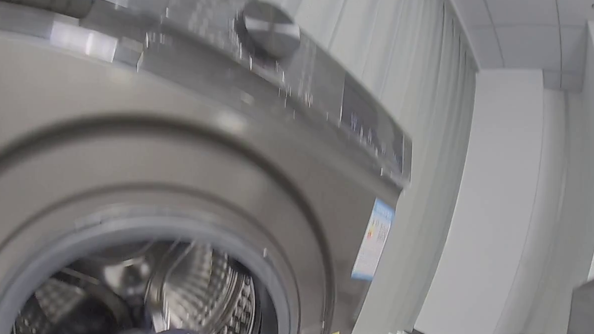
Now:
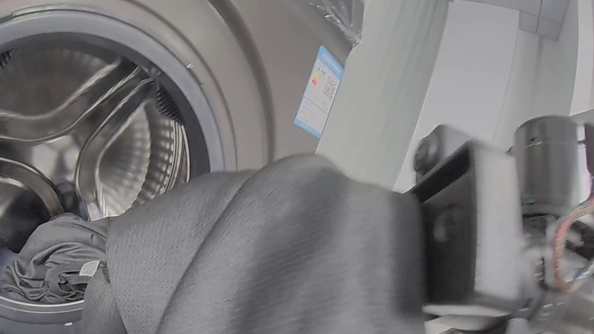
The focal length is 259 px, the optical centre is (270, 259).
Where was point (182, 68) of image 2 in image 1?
[259, 257]
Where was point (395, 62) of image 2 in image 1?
[433, 147]
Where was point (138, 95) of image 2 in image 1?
hidden
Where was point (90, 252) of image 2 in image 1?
out of view
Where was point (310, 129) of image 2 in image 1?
[364, 276]
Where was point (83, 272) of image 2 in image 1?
out of view
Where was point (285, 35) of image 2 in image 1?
[346, 204]
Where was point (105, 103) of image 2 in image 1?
hidden
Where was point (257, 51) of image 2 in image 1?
[322, 224]
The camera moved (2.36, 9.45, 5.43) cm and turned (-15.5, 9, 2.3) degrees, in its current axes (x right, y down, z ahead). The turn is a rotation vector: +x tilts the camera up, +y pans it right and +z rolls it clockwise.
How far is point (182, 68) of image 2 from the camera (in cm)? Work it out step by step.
Match in image 1: (259, 257)
Lens distortion: too large to triangulate
Depth by eye ~ 18.6 cm
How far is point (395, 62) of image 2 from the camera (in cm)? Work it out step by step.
Match in image 1: (433, 147)
Lens distortion: too large to triangulate
Depth by eye ~ 135.9 cm
